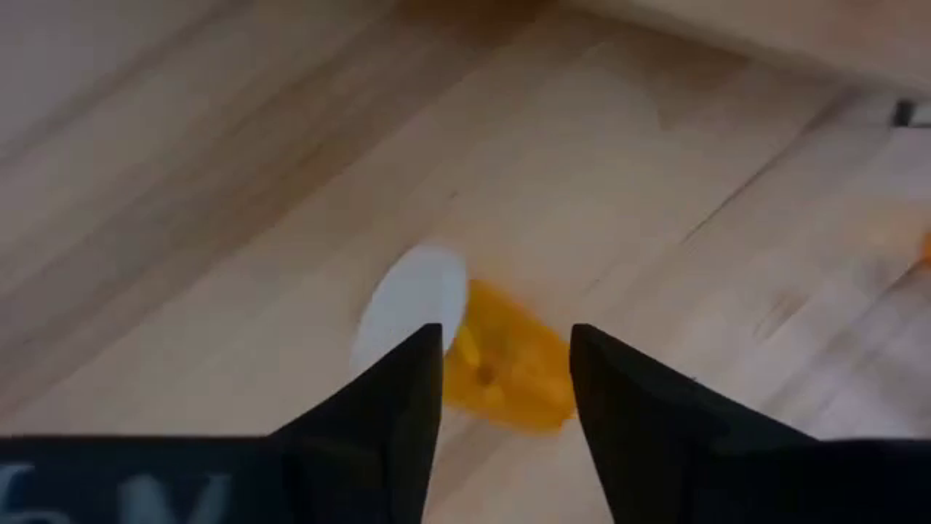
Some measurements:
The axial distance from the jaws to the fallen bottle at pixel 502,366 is 58 mm.
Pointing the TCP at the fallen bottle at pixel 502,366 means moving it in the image down.
